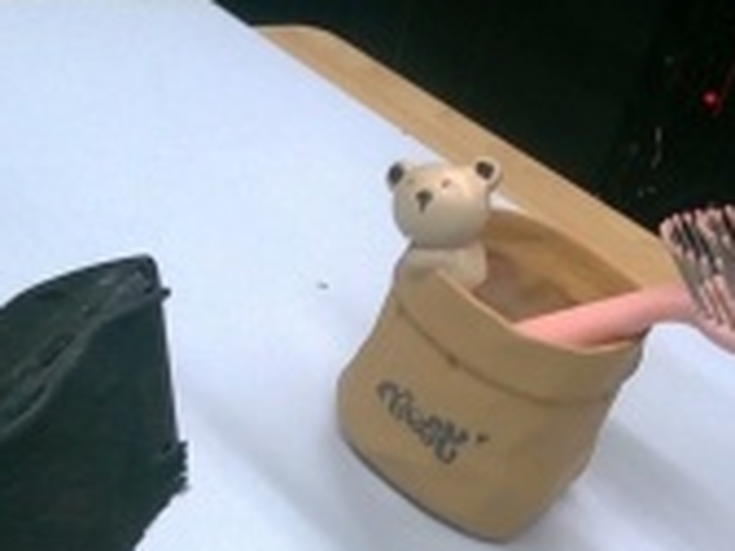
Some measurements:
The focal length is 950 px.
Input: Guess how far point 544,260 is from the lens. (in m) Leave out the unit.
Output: 0.311
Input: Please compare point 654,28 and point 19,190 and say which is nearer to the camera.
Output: point 19,190
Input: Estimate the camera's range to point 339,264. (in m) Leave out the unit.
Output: 0.409
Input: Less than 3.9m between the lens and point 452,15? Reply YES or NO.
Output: YES
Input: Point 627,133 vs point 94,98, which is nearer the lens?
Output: point 94,98
